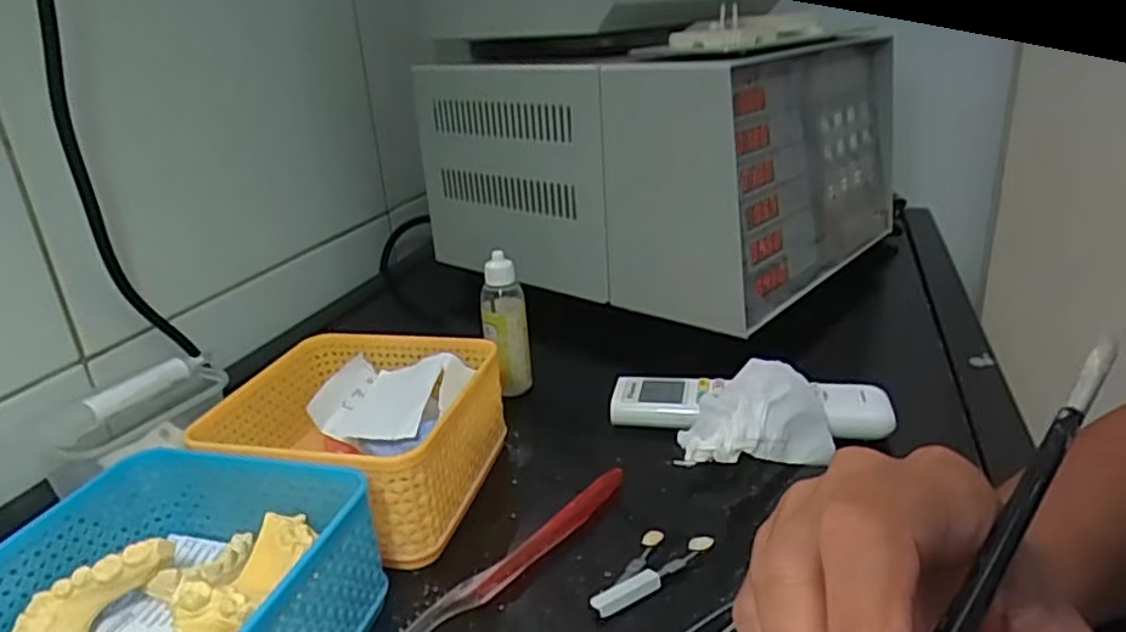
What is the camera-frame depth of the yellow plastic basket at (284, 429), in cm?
40.3
